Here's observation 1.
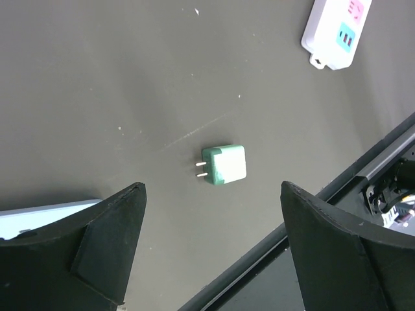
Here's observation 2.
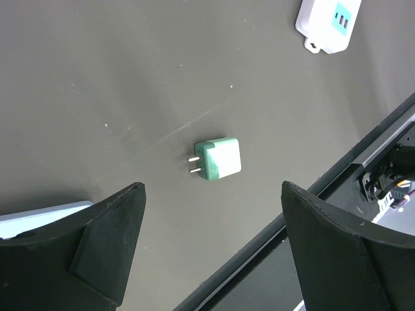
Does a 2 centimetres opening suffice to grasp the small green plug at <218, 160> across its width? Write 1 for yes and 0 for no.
0
